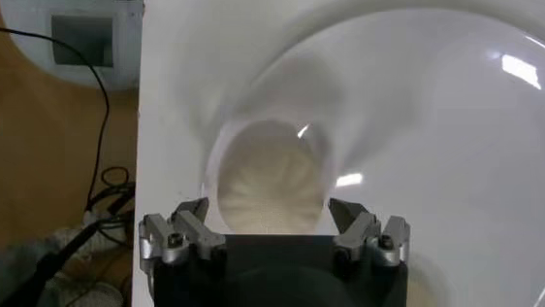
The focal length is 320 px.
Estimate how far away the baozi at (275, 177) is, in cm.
22.8
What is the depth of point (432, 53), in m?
0.234
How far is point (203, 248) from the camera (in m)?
0.144
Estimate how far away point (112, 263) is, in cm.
105.8
